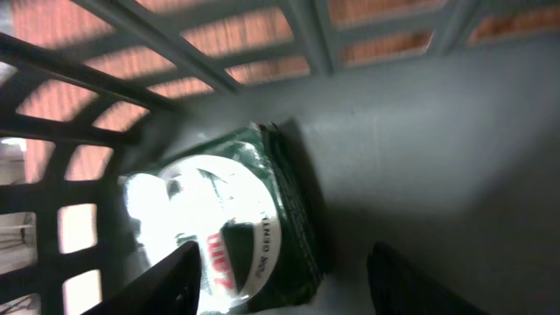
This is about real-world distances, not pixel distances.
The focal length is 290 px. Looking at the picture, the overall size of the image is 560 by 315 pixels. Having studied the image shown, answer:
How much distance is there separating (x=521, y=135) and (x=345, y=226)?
0.222ft

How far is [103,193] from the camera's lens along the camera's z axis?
12.4cm

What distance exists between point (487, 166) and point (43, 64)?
0.14 metres

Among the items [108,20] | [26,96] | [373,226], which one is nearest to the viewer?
[108,20]

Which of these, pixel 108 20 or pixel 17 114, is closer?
pixel 108 20

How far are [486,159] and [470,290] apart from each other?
0.05 m

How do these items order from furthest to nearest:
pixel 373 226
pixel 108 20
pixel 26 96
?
pixel 373 226 → pixel 26 96 → pixel 108 20

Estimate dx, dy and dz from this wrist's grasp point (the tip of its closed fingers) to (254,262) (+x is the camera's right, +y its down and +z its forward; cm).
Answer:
(-0.9, 0.2, 0.1)

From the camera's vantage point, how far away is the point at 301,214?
0.328 feet

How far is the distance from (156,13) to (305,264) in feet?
0.27

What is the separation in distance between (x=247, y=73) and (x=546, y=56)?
96 mm

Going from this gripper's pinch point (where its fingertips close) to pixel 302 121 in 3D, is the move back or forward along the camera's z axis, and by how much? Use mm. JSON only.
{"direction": "forward", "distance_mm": 18}

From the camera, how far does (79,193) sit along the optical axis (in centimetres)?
11.5

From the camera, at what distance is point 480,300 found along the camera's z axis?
0.321ft

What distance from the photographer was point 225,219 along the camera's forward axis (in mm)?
100

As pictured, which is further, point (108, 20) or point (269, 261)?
point (269, 261)

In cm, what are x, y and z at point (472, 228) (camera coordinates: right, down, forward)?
(6.6, 2.5, 9.9)

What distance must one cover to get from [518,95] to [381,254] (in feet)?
0.23

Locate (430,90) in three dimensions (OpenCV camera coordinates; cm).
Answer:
(5.2, -2.4, 10.0)

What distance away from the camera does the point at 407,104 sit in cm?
10.3

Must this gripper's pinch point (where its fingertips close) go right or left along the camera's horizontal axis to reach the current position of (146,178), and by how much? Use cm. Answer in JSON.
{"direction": "left", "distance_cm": 5.1}

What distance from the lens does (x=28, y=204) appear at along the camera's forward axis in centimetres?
9.9

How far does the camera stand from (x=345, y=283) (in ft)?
0.36

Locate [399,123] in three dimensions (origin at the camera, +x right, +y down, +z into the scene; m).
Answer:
(0.043, -0.013, 0.105)

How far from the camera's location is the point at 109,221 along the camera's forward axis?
0.13 metres

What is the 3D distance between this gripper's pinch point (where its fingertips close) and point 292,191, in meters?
0.02
